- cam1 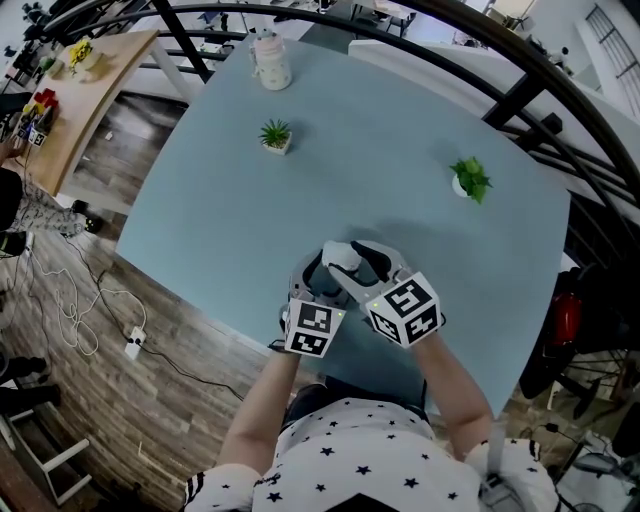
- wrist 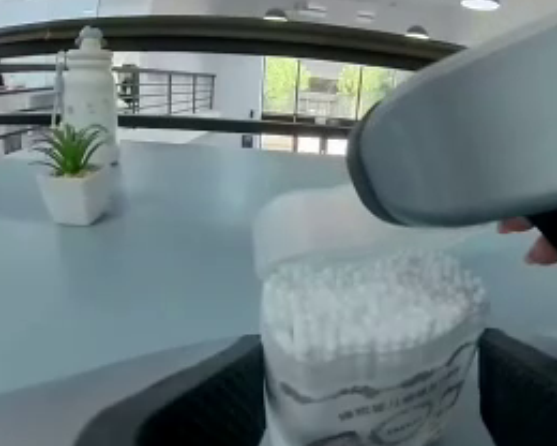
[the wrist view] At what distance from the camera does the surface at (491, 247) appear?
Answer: 10.3 inches.
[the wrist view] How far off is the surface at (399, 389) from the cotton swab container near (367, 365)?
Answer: 0.6 inches.
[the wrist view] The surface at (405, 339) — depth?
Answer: 3.0 inches.
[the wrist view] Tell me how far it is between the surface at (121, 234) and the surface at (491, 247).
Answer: 13.2 inches.
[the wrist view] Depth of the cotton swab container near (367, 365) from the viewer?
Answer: 3.0 inches.
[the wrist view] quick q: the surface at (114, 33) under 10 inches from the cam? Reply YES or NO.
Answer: NO.
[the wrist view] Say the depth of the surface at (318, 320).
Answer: 3.2 inches.
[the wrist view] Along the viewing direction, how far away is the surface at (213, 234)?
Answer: 11.5 inches.
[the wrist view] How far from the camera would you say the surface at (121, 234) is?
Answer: 11.3 inches.
